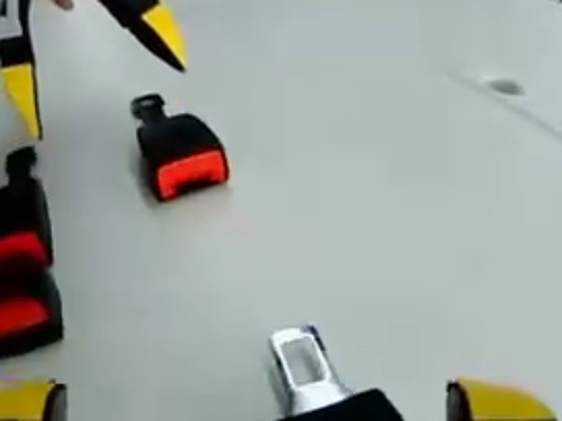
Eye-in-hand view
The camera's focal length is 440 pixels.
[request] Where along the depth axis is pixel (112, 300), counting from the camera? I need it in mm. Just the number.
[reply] 212
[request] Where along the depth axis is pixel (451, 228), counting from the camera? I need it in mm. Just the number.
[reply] 248
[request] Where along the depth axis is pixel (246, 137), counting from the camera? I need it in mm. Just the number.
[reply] 327
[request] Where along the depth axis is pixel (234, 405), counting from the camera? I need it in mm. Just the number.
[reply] 170
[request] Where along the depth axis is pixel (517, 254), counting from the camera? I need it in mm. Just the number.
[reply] 228
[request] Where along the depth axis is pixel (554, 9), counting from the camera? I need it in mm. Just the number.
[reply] 704
